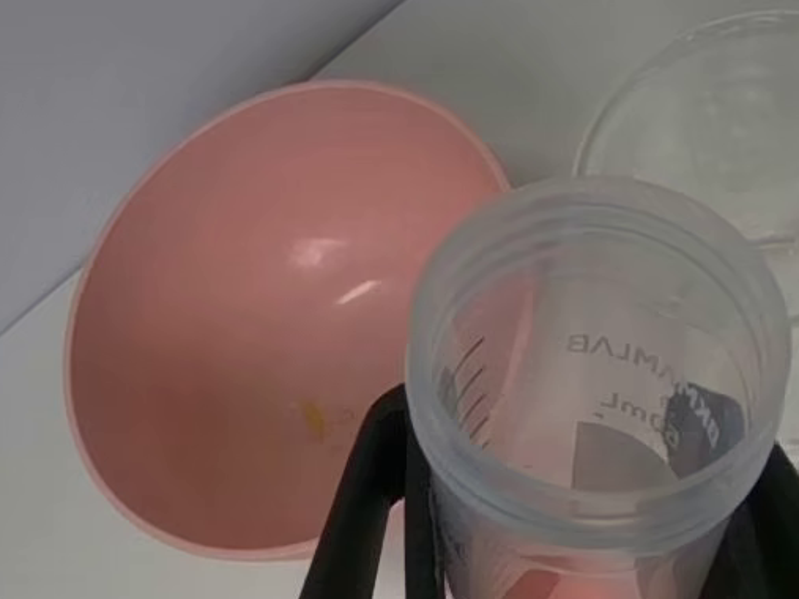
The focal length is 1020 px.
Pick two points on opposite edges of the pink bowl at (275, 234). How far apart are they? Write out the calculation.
Actual size ≈ 14.8 cm
Edge pixels: (137, 521), (372, 84)
Size in the image = √((372 - 137)² + (521 - 84)²) = 496 px
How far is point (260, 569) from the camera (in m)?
0.365
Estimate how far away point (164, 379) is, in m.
0.344
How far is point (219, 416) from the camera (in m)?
0.354
